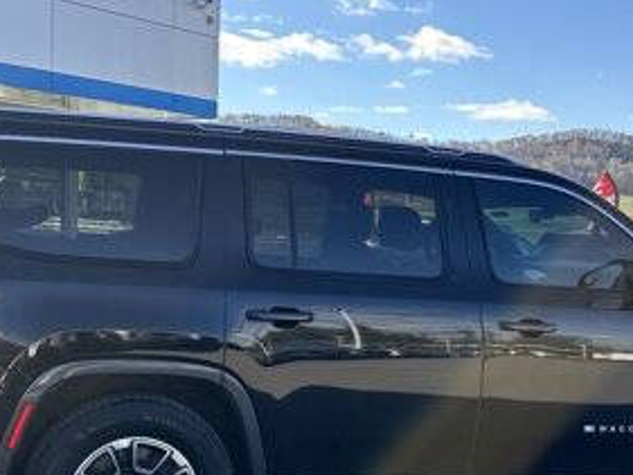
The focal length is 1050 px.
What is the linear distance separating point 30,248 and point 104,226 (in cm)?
32

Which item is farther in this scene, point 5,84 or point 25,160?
point 5,84

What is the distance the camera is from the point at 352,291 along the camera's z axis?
4.63 m

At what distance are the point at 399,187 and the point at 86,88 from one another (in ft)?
47.4

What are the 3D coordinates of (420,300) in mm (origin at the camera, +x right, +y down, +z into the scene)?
(466, 285, 4701)

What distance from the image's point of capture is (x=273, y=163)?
186 inches

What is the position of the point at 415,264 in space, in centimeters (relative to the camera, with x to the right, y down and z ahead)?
(45, 13, 480)

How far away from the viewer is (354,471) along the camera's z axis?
4.65m

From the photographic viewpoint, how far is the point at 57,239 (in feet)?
14.5

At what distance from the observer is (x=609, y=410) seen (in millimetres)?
4956

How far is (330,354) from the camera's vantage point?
179 inches

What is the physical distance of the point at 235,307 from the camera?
448cm

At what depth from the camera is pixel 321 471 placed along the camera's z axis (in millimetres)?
4617

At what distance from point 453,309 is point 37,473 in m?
1.94

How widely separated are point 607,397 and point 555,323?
462mm

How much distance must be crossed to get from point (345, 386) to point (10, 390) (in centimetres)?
141

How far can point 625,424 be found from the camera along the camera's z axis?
4985mm

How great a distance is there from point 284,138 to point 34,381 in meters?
1.53

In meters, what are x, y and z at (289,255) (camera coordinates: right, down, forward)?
(-0.12, 0.08, 4.64)

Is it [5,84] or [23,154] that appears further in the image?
[5,84]

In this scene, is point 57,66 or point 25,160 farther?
point 57,66
